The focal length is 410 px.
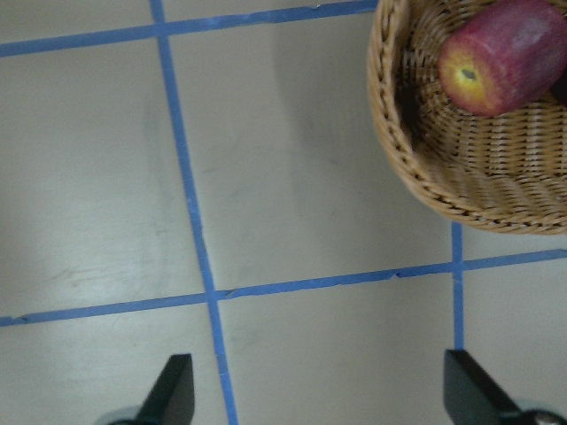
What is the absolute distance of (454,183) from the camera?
335 millimetres

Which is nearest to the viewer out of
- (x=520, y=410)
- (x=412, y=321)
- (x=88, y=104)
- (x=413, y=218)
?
(x=520, y=410)

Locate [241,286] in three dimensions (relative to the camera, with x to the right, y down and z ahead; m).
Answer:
(-0.041, 0.070, 0.388)

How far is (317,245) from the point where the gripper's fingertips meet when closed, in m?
0.224

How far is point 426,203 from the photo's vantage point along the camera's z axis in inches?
11.95

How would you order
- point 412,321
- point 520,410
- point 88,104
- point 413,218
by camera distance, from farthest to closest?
point 412,321, point 413,218, point 88,104, point 520,410

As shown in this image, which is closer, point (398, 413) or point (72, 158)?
point (72, 158)

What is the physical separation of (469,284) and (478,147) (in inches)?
5.23

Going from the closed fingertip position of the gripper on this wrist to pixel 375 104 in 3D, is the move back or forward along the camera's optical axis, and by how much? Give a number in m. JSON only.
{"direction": "forward", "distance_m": 0.128}

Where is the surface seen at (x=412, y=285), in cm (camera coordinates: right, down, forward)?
(12.2, 7.0, 39.5)

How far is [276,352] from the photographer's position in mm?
406

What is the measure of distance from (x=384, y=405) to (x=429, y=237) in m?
0.183

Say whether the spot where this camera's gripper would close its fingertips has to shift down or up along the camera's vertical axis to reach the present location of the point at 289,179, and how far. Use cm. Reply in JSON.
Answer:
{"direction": "up", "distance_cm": 8.7}

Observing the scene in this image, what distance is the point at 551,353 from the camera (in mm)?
420

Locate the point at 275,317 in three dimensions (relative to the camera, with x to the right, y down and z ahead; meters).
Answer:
(-0.010, 0.101, 0.397)

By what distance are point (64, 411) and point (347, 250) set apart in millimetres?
326

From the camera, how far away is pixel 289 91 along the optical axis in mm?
348

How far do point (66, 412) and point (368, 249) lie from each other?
1.124ft

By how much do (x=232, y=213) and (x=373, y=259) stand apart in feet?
0.453

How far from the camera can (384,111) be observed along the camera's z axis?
0.289 m

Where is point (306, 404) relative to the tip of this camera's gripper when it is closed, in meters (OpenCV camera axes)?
(0.010, 0.139, 0.261)

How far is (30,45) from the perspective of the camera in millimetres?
331

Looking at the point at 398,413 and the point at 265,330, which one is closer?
the point at 265,330

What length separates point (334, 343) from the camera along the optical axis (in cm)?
40.6

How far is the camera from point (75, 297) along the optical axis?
1.258 ft

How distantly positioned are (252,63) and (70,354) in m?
0.322

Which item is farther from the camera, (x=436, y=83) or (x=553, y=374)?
(x=553, y=374)
